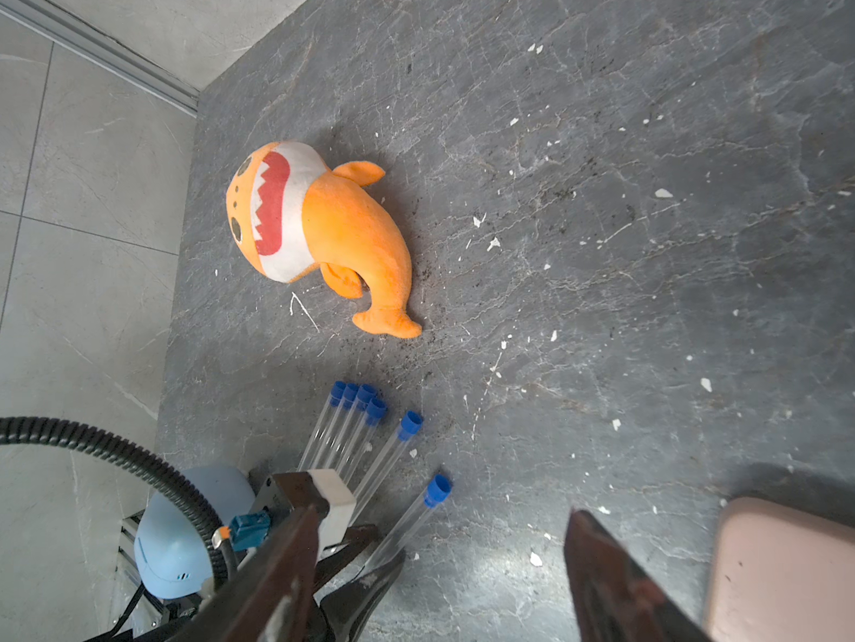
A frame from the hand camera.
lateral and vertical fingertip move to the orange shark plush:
116 millimetres left, 21 millimetres up
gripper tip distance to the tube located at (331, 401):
273 millimetres
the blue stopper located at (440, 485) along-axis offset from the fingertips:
128 millimetres
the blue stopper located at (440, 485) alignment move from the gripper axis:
5 millimetres left, 138 millimetres down
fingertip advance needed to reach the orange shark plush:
237 millimetres
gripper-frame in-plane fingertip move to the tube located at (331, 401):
109 millimetres left, 133 millimetres down
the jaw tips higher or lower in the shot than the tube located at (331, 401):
lower
